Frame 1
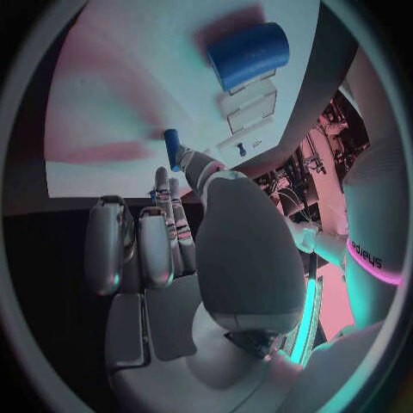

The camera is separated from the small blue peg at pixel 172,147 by 11 cm.
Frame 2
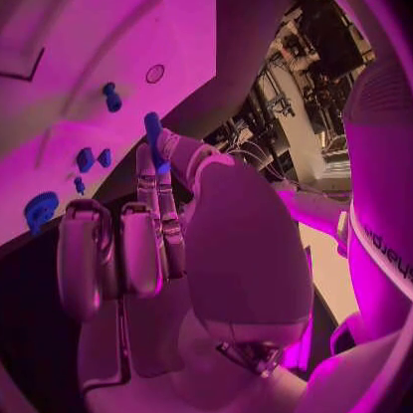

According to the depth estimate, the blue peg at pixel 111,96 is 8 cm from the camera.
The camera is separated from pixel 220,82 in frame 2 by 23 cm.
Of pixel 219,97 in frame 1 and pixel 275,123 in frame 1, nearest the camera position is pixel 219,97 in frame 1.
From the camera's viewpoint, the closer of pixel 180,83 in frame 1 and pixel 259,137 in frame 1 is pixel 180,83 in frame 1.
